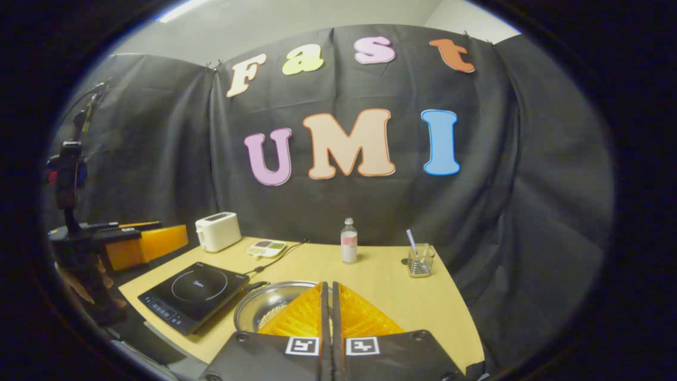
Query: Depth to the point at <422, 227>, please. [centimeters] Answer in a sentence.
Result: Relative to the camera, the point at <422, 227> sits at a depth of 79.3 cm.
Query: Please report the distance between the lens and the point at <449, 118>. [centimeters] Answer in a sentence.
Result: The camera sees the point at <449, 118> at a depth of 68.0 cm.
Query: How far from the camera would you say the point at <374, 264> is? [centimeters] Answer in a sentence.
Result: Seen from the camera, the point at <374, 264> lies at a depth of 67.4 cm.
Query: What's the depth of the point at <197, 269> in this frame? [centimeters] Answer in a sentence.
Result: From the lens, the point at <197, 269> is about 46.7 cm away.
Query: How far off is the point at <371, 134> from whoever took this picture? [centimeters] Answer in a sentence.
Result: The z-distance from the camera to the point at <371, 134> is 76.5 cm.
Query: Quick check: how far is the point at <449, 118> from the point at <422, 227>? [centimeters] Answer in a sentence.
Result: A string stretched from the point at <449, 118> to the point at <422, 227> would measure 56.4 cm.
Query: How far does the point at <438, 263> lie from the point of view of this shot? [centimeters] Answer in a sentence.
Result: In this image, the depth of the point at <438, 263> is roughly 64.0 cm.
